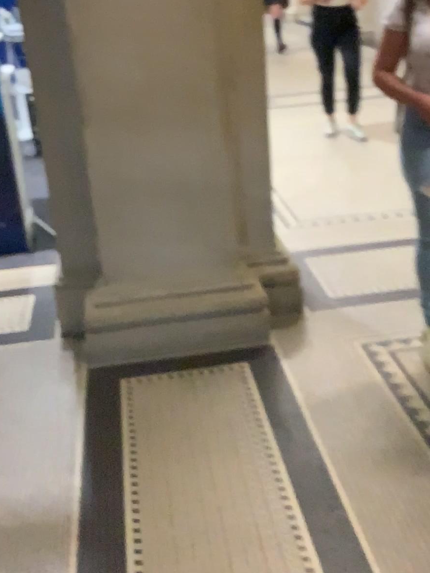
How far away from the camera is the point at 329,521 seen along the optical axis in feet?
7.00

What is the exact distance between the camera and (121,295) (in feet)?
9.91

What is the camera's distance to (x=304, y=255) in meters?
3.95

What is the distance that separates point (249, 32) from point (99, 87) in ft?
1.97

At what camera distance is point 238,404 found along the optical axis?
272cm

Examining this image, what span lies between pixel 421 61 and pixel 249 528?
1608 millimetres

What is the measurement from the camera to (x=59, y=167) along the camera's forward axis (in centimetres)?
304

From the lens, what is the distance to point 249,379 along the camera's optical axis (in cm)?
288

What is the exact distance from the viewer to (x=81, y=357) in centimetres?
306

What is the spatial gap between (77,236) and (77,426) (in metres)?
0.81

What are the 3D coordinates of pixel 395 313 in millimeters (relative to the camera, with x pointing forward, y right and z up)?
(3255, 744, -111)

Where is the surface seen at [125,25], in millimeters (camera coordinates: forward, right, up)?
(2660, -308, 895)

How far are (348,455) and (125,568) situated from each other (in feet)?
2.49

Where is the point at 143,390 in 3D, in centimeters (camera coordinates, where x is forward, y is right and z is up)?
(286, -26, -37)

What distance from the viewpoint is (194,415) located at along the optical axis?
2.67m

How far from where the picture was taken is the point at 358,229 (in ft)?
13.8
